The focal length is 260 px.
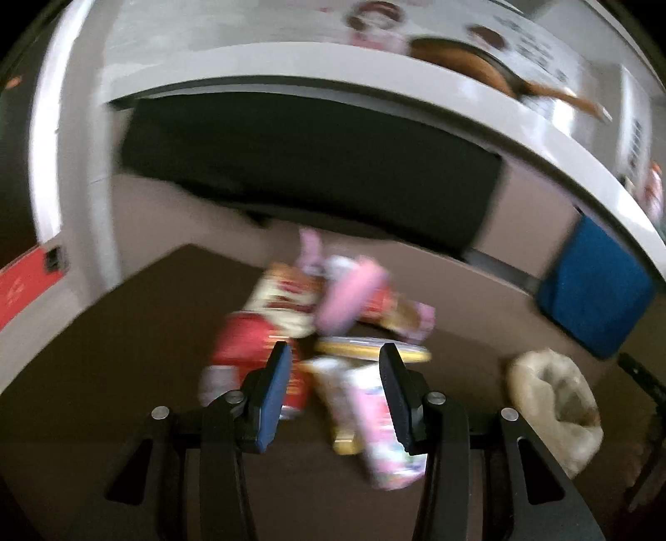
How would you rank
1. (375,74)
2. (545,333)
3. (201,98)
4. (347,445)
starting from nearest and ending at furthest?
(347,445) → (375,74) → (201,98) → (545,333)

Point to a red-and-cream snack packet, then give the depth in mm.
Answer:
(287, 300), 313 mm

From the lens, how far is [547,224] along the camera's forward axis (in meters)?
0.26

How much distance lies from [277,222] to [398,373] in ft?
1.04

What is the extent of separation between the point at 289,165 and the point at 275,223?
0.331 feet

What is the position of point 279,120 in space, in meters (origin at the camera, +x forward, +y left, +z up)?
(0.271, 0.068, 0.201)

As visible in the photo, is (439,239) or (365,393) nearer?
(365,393)

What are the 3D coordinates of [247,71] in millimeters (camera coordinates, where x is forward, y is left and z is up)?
(241, 114, 277)

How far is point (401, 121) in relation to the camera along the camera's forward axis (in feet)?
0.83

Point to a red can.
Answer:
(246, 358)

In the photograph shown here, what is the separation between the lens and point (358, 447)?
0.18 m

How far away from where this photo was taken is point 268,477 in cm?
15.3

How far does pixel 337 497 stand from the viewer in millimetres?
151

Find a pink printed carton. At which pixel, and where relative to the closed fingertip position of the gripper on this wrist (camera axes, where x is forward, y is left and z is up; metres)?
(383, 433), offset (0.044, -0.039, -0.087)

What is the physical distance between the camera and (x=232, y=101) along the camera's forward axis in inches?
10.74

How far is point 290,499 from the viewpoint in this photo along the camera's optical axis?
0.466ft

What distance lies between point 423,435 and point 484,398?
28.7cm

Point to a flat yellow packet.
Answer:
(371, 348)

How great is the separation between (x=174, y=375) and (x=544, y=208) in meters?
0.49

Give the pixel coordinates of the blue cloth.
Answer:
(595,300)

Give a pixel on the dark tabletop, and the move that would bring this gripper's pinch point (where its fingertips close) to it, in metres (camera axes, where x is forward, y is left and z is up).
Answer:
[125,341], offset (0.078, 0.231, -0.033)

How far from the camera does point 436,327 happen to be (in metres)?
0.38

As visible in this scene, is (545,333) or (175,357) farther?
(545,333)
